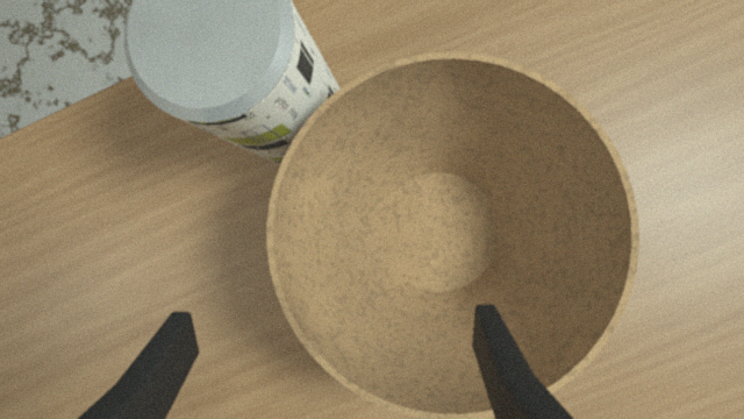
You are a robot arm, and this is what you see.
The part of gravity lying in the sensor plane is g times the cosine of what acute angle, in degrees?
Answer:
84
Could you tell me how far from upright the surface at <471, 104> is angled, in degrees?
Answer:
23
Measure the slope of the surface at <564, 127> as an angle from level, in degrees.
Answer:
73
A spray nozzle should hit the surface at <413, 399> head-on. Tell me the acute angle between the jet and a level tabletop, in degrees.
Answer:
10
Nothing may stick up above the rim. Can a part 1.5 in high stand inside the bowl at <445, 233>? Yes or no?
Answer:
yes
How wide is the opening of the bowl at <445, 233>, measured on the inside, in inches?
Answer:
5.8
